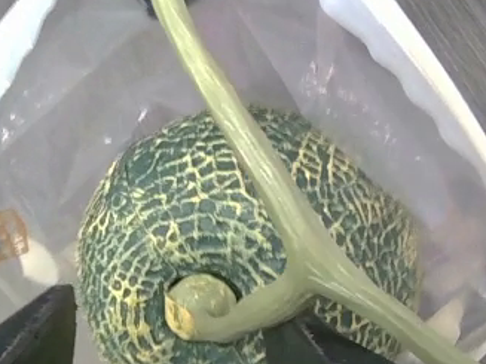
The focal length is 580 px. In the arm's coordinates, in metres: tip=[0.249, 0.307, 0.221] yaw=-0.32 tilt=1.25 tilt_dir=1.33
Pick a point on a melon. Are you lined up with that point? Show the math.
Melon: at (251, 248)
Where the gripper would land if it went straight down: (168, 302)
Gap right in the picture: about 0.022 m
Gap up in the picture: about 0.008 m
Picture right, in the arm's axes = (cos(yaw), sin(yaw)) = (cos(-0.32), sin(-0.32)) = (0.949, -0.315)
Picture up, in the arm's axes = (-sin(yaw), cos(yaw)) = (0.315, 0.949)
Move = gap right * picture right + gap up * picture up = 0.022 * (0.949, -0.315) + 0.008 * (0.315, 0.949) = (0.023, 0.001) m
Goal = tip + move = (0.249, 0.307) + (0.023, 0.001) = (0.272, 0.308) m
Length of the move = sqrt(0.023^2 + 0.001^2) = 0.023 m
Lined up (within 0.02 m)? 0.023 >= 0.02, so no
